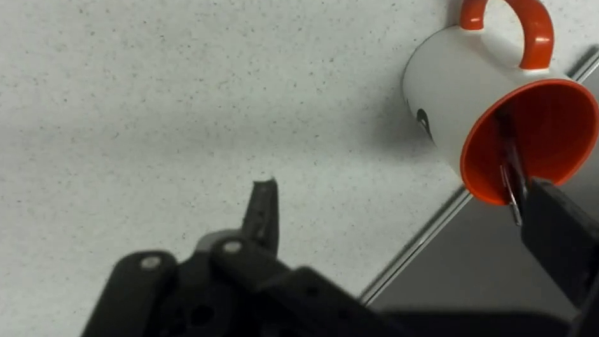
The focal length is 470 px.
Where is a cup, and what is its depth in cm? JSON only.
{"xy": [472, 74], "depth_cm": 27.2}
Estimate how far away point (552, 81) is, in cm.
24.5
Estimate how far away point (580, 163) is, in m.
0.275
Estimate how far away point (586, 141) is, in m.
0.271
